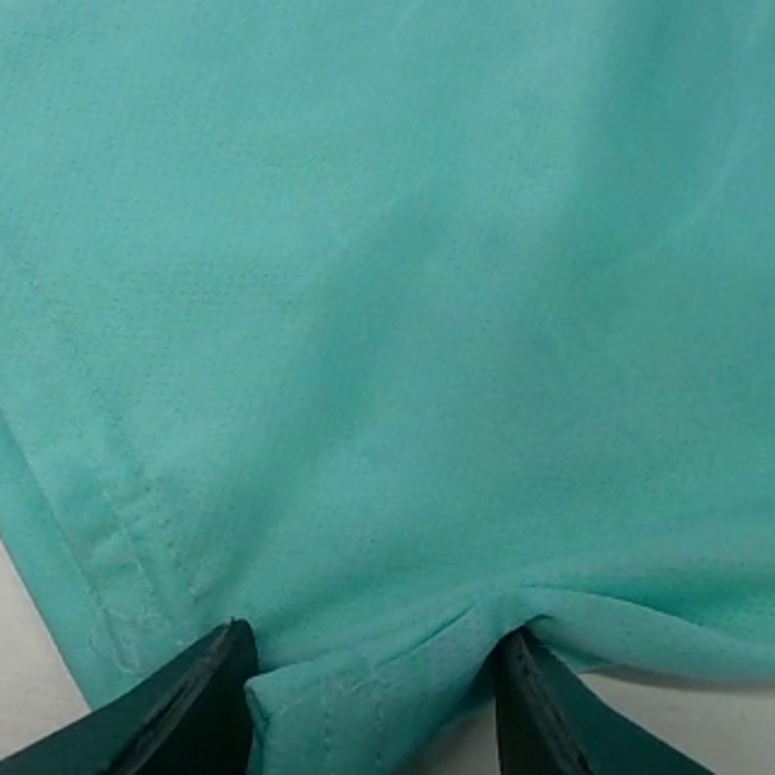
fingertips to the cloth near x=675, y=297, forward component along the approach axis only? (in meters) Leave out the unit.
0.05
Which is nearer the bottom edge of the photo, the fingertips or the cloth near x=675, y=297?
the fingertips
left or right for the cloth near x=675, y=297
right
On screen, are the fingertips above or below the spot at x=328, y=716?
above
